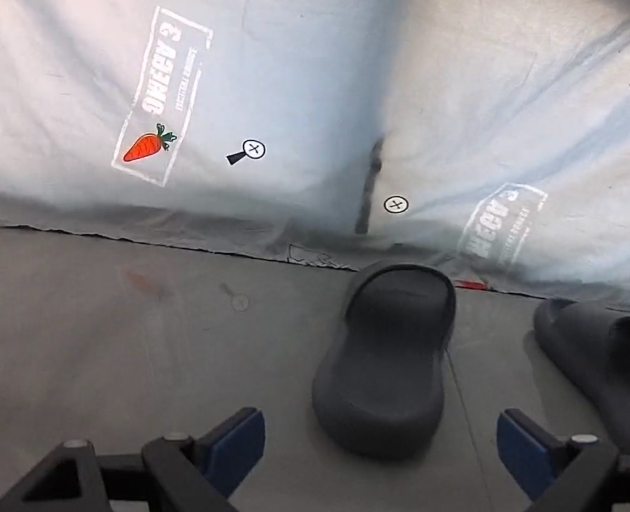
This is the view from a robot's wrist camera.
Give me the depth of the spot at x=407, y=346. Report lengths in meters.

It's 0.369 meters away.

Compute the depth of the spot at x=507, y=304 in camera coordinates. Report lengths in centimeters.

53.1 centimeters, roughly.

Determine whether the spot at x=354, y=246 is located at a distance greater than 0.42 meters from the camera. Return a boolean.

True

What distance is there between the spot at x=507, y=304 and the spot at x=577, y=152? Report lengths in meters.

0.215 meters

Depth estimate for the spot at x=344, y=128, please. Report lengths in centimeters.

I'd say 51.6 centimeters.

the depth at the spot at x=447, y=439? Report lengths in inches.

About 12.7 inches.

